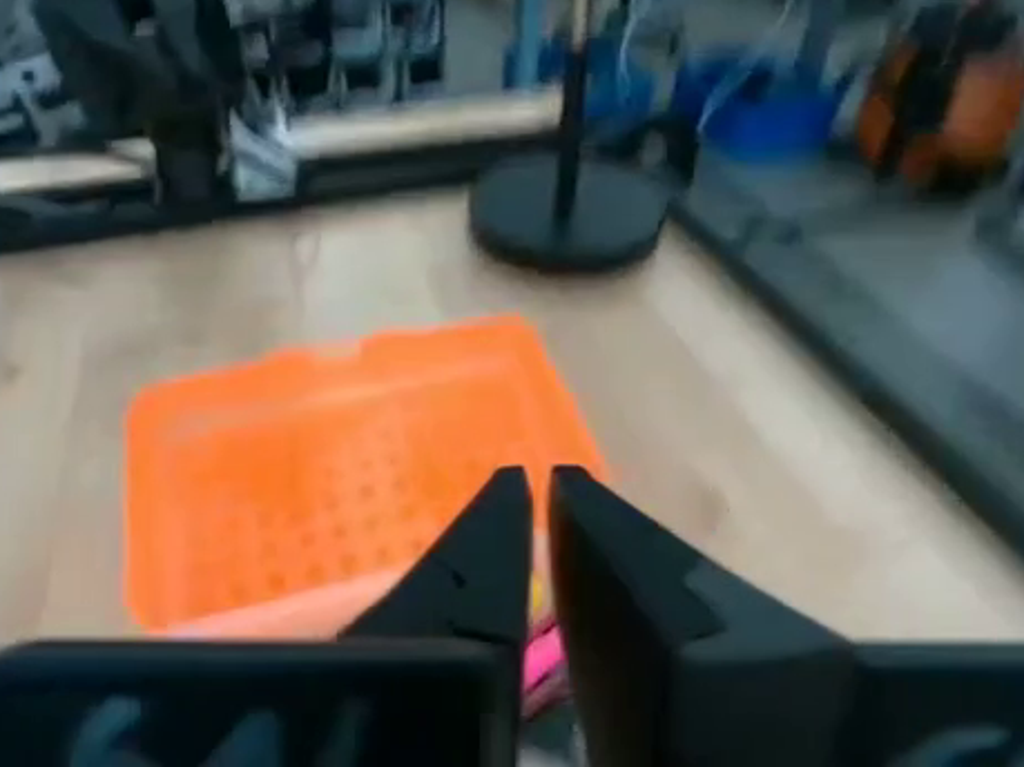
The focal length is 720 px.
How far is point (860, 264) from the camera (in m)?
1.92
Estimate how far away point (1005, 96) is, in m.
1.95
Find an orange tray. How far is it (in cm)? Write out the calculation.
Position in the image: (311, 455)
Edge pixels: (125, 517), (572, 401)
Size in pixels = √((572 - 125)² + (517 - 401)²) = 462 px
Physical size ≈ 22.2 cm
Depth = focal length · physical size / size in pixels = 720 · 22.2 / 462 = 34.6 cm
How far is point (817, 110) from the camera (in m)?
2.26
